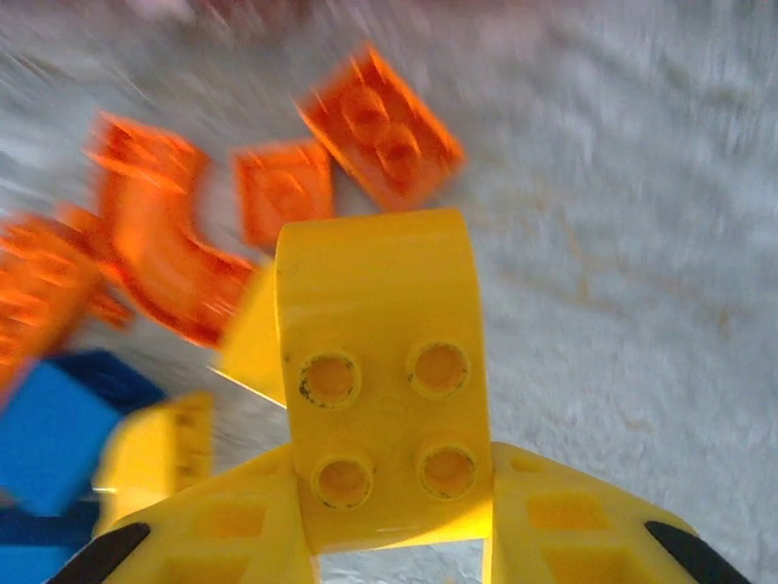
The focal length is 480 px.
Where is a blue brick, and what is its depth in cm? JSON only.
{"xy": [57, 422], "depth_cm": 14.3}
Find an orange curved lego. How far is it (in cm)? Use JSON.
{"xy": [187, 285], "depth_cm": 16.3}
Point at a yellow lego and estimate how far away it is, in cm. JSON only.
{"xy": [158, 455], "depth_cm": 14.3}
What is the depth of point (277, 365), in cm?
14.3
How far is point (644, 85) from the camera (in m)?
0.17
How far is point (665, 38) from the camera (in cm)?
17.3
